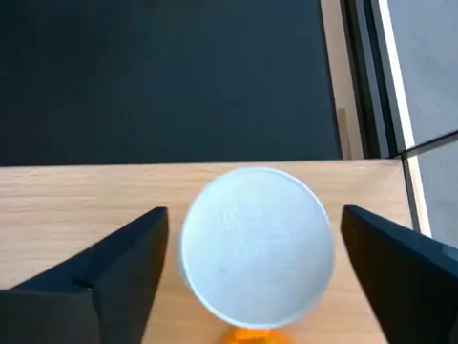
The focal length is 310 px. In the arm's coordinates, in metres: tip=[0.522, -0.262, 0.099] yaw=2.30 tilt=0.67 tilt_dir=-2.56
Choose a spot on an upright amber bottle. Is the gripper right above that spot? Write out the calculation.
Upright amber bottle: pixel (257, 250)
Spot straight below the gripper: (262, 223)
Gap right in the picture: about -0.005 m
Gap up in the picture: about -0.010 m
Picture right, in the arm's axes = (cos(yaw), sin(yaw)) = (cos(2.30), sin(2.30)) = (-0.666, 0.746)
Picture up, in the arm's axes = (-sin(yaw), cos(yaw)) = (-0.746, -0.666)
Move = gap right * picture right + gap up * picture up = -0.005 * (-0.666, 0.746) + (-0.010) * (-0.746, -0.666) = (0.011, 0.003) m
New position = tip + move = (0.522, -0.262) + (0.011, 0.003) = (0.533, -0.259) m
Distance to move = sqrt(0.011^2 + 0.003^2) = 0.011 m
Lined up (within 0.02 m)? 0.011 < 0.02, so yes
